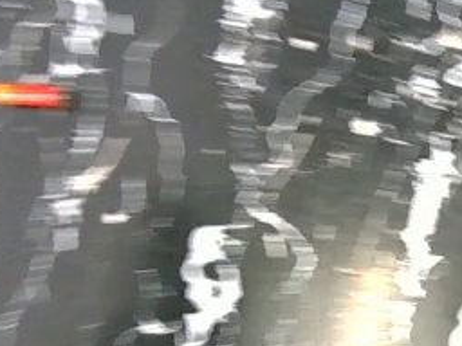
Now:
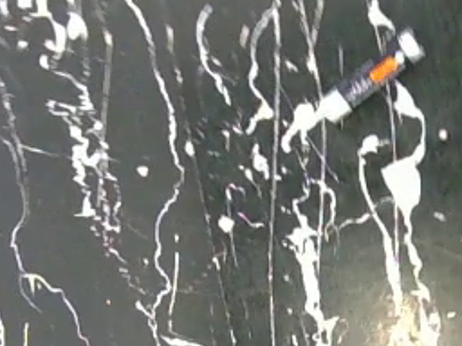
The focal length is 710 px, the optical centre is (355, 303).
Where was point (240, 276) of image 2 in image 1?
[361, 181]
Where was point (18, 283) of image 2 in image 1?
[133, 97]
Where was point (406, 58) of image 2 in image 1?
out of view
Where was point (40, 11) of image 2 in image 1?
out of view
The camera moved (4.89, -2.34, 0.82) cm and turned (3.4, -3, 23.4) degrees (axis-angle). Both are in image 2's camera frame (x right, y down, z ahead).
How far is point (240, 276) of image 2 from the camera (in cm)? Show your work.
Match in image 1: (361, 181)
Lens distortion: small
With the camera's turn undone = (361, 181) rotated by (-3.4, 3, -23.4) degrees = (357, 223)
Parallax in x = 357 - 240 = 117 px
Pixels from centre = 357 - 355 = 2 px
Depth = (focal length * move right - pixels from centre * move ahead) / parallax = (710 * 4.89 - 2 * 0.82) / 117 = (3471.9 - 1.64) / 117 = 3470.26 / 117 = 29.7 cm
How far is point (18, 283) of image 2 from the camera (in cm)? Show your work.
Match in image 1: (133, 97)
Lens distortion: small
With the camera's turn undone = (133, 97) rotated by (-3.4, 3, -23.4) degrees = (121, 238)
Parallax in x = 121 - 18 = 103 px
Pixels from centre = 121 - 355 = -234 px
Depth = (focal length * move right - pixels from centre * move ahead) / parallax = (710 * 4.89 - (-234) * 0.82) / 103 = (3471.9 - (-191.88)) / 103 = 3663.78 / 103 = 35.6 cm
